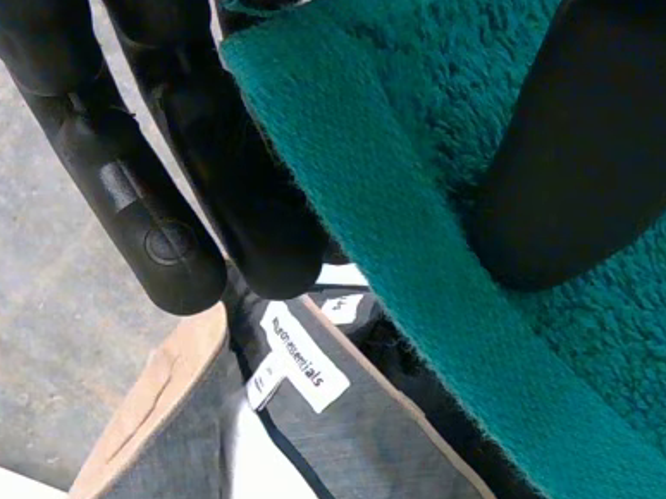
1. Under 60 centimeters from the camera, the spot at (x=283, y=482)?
Yes.
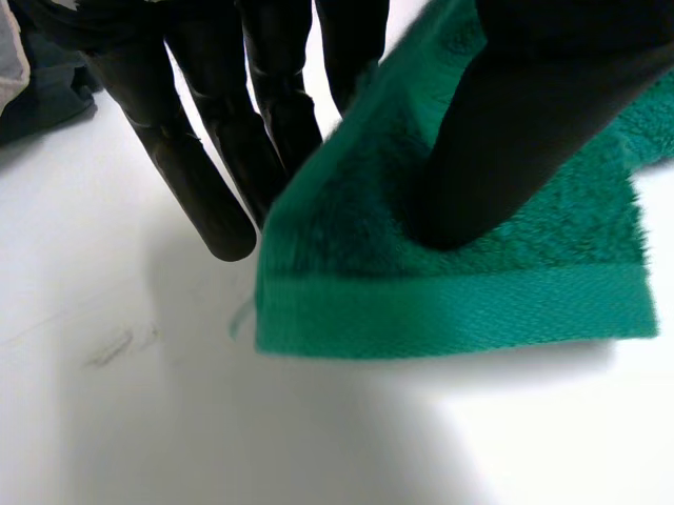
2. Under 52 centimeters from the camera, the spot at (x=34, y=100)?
Yes.
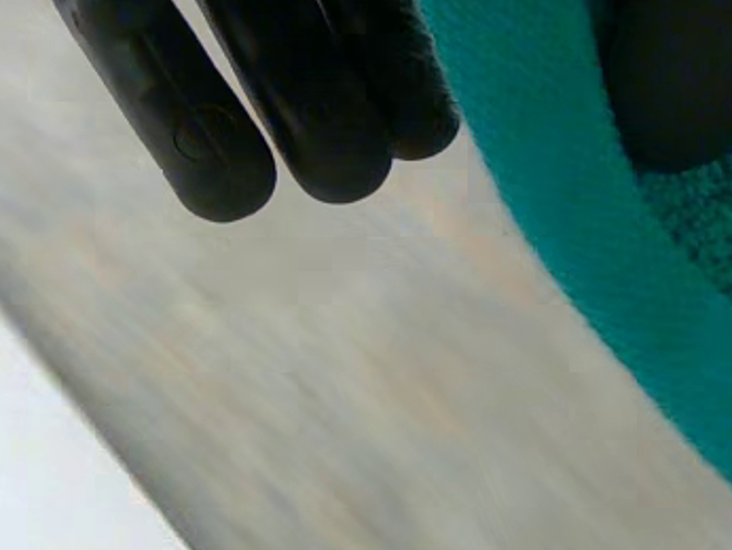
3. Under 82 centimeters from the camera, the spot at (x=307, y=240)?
Yes.
